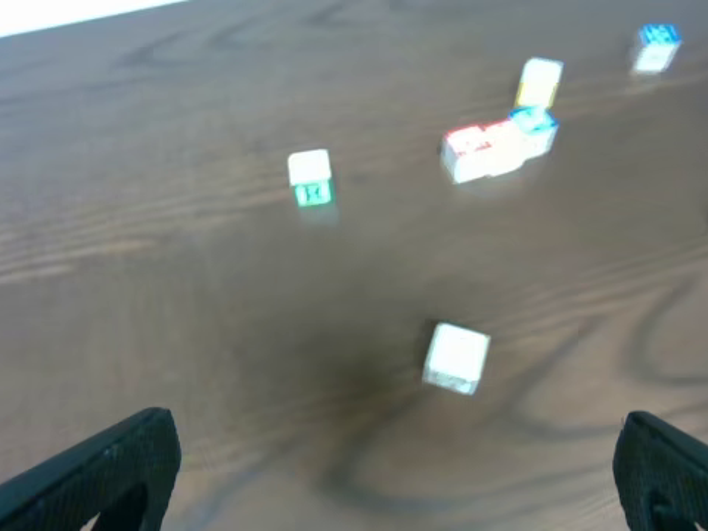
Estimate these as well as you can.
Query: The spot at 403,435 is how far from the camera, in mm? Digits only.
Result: 292
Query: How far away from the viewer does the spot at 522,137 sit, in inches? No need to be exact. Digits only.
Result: 15
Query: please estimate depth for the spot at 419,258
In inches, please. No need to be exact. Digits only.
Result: 14
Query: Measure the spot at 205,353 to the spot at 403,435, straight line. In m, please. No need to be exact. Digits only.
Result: 0.14
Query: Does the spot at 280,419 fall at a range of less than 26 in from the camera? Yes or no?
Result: Yes.
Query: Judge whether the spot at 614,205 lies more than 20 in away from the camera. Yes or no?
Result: No.
